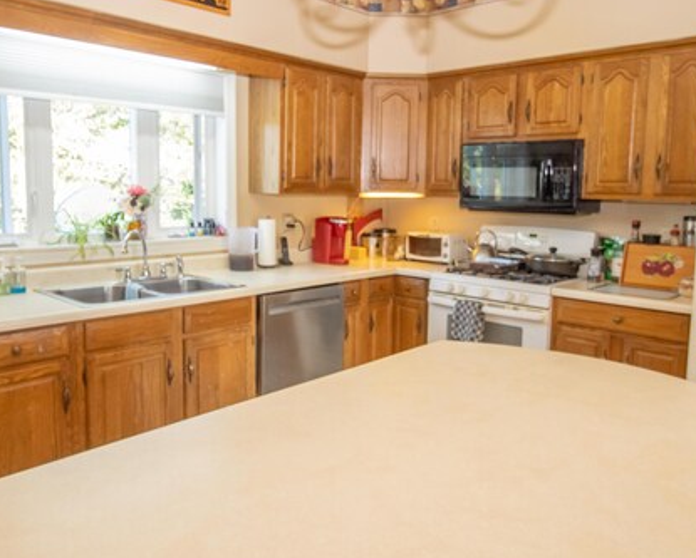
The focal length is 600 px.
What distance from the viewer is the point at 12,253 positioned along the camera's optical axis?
9.24 feet

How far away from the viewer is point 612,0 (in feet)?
10.6

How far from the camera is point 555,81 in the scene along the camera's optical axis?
3.47 m

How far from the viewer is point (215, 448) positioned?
1202 mm

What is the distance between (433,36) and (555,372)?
2941 mm

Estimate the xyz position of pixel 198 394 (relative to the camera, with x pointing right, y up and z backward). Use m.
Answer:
(-0.72, -0.56, -2.92)

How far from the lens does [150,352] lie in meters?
2.69

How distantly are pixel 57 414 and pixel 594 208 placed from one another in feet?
9.88

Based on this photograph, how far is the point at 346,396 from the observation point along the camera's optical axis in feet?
4.99

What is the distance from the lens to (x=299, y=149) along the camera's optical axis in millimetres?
3703

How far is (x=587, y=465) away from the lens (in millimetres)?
1162

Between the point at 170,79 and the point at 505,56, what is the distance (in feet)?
6.61

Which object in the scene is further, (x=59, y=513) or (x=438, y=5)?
(x=438, y=5)

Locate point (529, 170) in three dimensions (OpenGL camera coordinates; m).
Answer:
(1.07, 0.65, -3.55)

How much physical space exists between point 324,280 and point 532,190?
1.34 m

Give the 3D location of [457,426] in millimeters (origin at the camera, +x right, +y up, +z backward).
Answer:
(240, -323, -1339)

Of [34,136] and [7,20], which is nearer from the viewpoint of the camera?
[7,20]

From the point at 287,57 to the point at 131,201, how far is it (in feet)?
4.23

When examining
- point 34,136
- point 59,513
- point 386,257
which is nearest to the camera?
point 59,513

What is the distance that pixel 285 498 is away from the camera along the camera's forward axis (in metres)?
1.02

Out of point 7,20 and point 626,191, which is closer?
point 7,20

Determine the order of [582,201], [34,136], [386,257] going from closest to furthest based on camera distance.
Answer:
[34,136] < [582,201] < [386,257]

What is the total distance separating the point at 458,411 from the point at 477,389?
0.17 meters
